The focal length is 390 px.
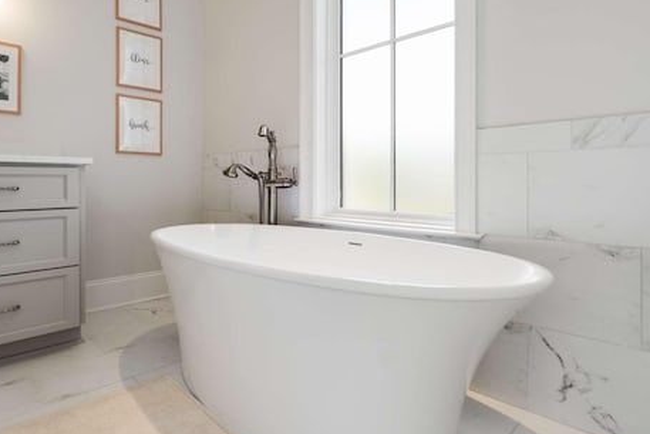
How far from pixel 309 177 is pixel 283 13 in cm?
94

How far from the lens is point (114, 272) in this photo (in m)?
2.34

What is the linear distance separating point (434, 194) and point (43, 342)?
1783mm

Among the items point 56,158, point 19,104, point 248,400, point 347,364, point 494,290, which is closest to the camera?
point 494,290

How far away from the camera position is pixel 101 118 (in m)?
2.19

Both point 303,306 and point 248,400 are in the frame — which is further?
point 248,400

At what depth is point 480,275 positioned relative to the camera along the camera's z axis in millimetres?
1208

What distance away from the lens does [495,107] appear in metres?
1.35

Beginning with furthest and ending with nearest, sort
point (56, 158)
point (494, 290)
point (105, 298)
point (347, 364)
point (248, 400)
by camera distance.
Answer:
point (105, 298)
point (56, 158)
point (248, 400)
point (347, 364)
point (494, 290)

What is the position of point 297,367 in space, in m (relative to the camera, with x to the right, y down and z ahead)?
(-0.07, 0.37, 1.01)

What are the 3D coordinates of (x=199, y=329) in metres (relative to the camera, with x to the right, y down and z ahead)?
(-0.41, 0.36, 1.28)

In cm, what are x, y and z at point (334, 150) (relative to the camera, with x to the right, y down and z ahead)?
(5, -36, 205)

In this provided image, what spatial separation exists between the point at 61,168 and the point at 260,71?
1.17 m

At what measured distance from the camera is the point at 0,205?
148 centimetres

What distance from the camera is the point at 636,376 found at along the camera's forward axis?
115cm

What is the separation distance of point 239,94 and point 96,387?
170cm

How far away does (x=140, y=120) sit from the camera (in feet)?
7.66

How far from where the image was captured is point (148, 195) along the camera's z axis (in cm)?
243

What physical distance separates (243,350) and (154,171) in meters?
1.72

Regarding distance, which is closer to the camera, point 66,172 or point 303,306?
point 303,306

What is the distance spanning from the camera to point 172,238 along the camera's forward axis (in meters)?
1.55

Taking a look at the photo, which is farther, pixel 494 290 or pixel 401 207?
pixel 401 207

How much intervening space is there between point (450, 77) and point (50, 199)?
177 centimetres
